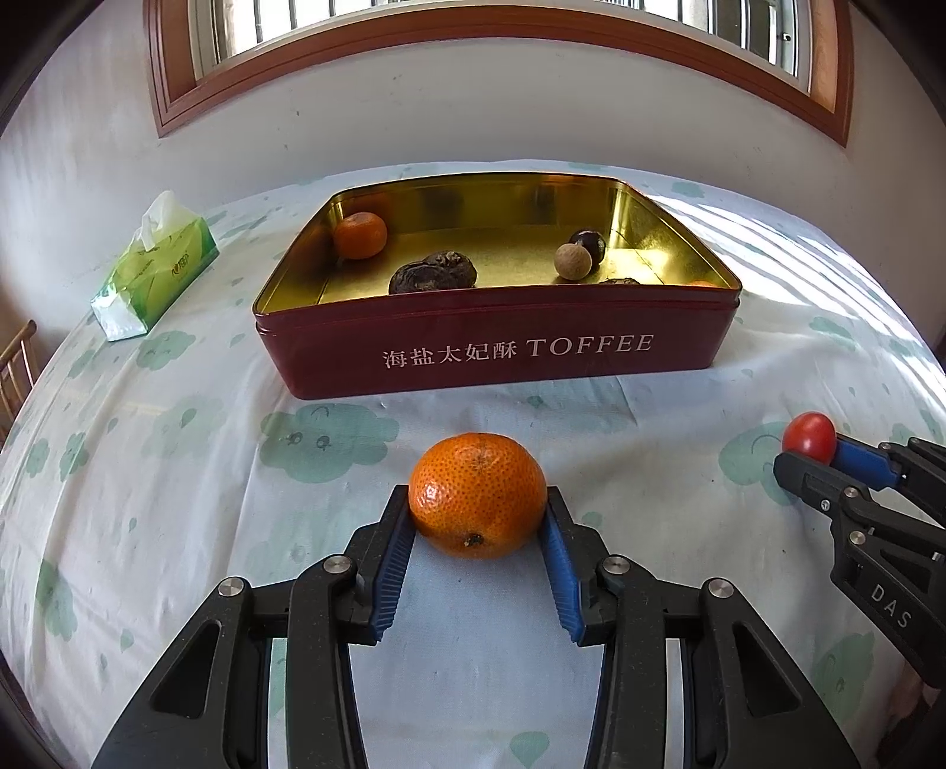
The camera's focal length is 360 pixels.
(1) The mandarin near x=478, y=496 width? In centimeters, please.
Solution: 4.1 cm
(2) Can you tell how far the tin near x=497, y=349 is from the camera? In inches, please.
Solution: It's 6.0 in away.
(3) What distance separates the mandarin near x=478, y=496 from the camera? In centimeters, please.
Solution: Approximately 9.6 cm.
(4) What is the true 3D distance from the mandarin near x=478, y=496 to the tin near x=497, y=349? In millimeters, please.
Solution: Best guess: 74 mm.
